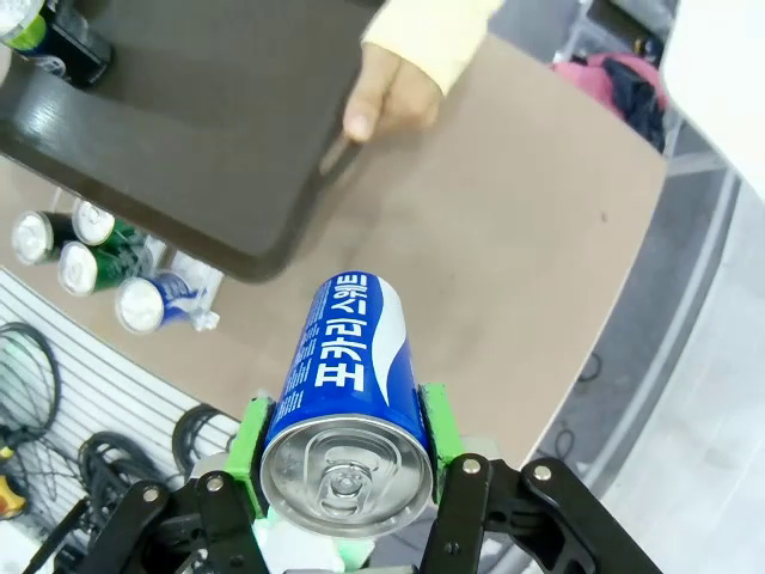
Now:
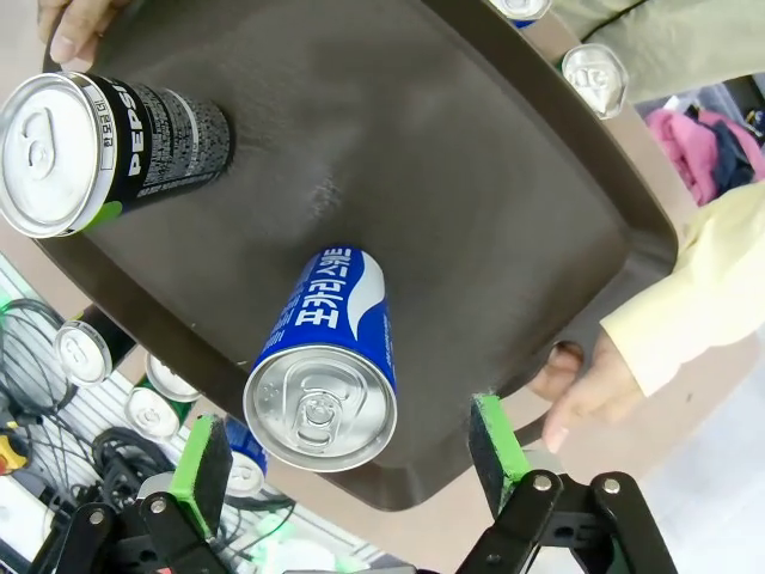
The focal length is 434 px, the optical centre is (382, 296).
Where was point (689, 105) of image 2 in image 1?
[571, 56]
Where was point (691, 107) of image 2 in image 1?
[574, 56]
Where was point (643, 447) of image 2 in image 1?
[581, 286]
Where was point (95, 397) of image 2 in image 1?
[75, 407]
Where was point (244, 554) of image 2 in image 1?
hidden
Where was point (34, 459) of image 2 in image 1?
[32, 499]
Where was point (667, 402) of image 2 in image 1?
[580, 229]
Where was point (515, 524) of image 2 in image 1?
on the gripper
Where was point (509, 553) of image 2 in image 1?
on the gripper
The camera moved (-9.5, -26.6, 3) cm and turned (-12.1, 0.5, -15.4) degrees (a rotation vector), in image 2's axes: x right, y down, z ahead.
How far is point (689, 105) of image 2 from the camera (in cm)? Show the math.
In image 1: (571, 56)
Lens distortion: too large to triangulate
Estimated depth ≈ 105.1 cm
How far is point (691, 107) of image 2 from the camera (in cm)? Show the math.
In image 1: (574, 56)
Lens distortion: too large to triangulate
Estimated depth ≈ 105.3 cm
